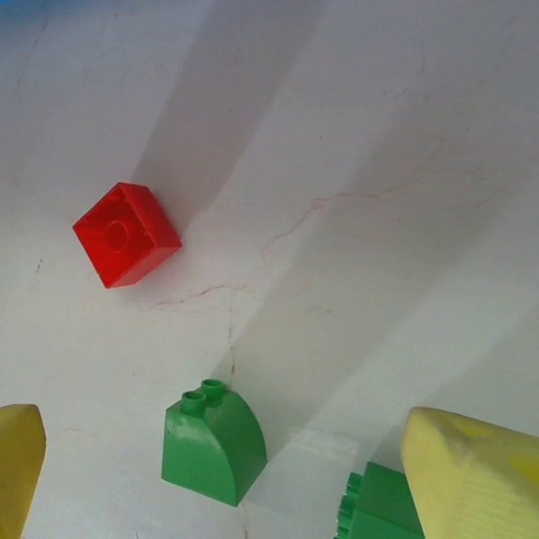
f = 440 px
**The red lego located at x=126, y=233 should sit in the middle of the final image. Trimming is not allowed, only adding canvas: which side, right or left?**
Left

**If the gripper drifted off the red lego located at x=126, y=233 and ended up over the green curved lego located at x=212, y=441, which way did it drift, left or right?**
Right

